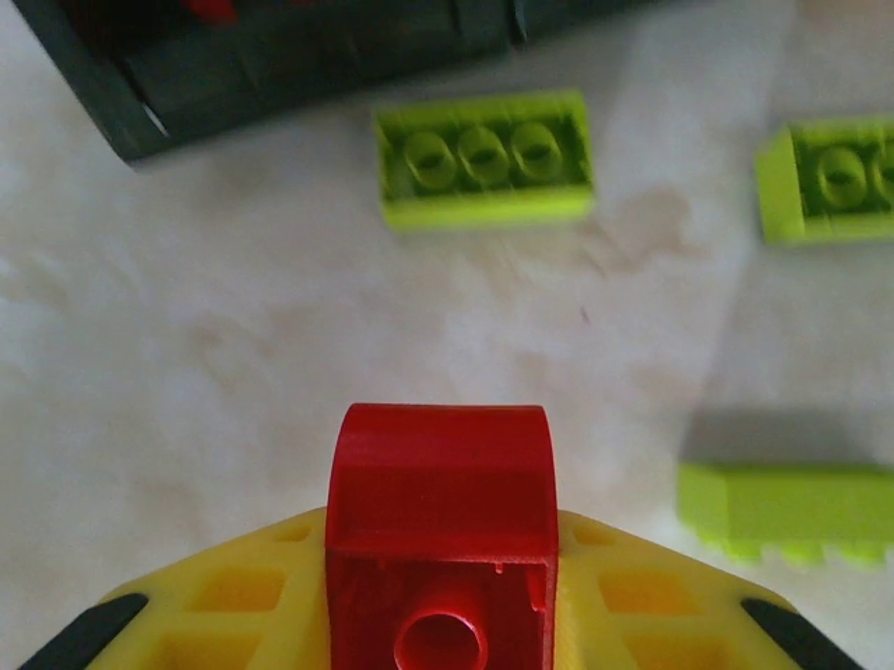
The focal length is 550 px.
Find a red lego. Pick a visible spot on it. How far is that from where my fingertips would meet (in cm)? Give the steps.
Where the fingertips would meet: at (442, 539), depth ≈ 9.4 cm
Red lego: at (442, 519), depth ≈ 7.7 cm
Forward = object depth - fingertip depth = 7.7 - 9.4 = -1.7 cm
Right of the fingertips ≈ 0.0 cm
Down from the fingertips ≈ -0.9 cm
Distance = √(forward² + right² + down²) = √((-1.7)² + 0.0² + (-0.9)²) = 1.9 cm
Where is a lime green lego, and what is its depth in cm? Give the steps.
Location: (464, 164)
Edge pixels: (381, 170), (589, 153)
Size in pixels = √((589 - 381)² + (170 - 153)²) = 209 px
True size ≈ 6.3 cm
Depth = focal length · true size / size in pixels = 550 · 6.3 / 209 = 16.6 cm
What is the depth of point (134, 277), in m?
0.185
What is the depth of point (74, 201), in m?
0.189
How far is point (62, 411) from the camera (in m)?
0.181
